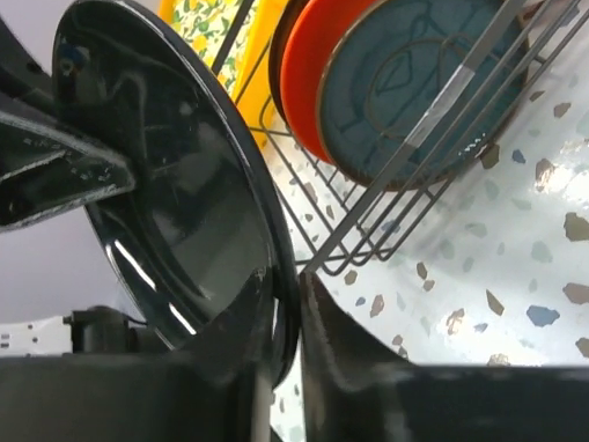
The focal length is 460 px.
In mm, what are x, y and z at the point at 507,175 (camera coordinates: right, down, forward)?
(144, -31, 308)

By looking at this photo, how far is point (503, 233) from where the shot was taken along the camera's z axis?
0.303m

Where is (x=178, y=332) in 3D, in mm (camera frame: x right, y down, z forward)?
(-54, 52, 211)

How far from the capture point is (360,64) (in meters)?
0.266

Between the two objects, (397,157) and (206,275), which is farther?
(397,157)

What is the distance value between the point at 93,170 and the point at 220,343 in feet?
0.472

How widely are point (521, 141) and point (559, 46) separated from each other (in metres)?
0.061

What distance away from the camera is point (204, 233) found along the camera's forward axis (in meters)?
0.187

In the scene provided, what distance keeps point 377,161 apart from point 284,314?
8.07 inches

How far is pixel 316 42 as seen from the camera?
0.269m

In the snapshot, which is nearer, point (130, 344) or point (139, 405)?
point (139, 405)

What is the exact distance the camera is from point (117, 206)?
8.56 inches

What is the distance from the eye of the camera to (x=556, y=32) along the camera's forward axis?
0.297 metres

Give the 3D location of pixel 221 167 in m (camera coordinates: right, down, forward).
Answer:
(-0.026, -0.019, 0.160)

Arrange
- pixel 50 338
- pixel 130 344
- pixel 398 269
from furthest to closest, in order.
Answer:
pixel 130 344 > pixel 50 338 > pixel 398 269

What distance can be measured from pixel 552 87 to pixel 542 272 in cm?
12.0

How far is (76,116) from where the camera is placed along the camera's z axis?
0.196m

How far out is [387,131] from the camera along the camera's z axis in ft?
0.960

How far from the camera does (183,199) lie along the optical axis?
0.616 feet

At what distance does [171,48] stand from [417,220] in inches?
9.55

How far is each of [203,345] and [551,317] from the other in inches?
10.11

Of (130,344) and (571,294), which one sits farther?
(130,344)

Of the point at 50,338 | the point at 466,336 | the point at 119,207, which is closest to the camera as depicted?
the point at 119,207
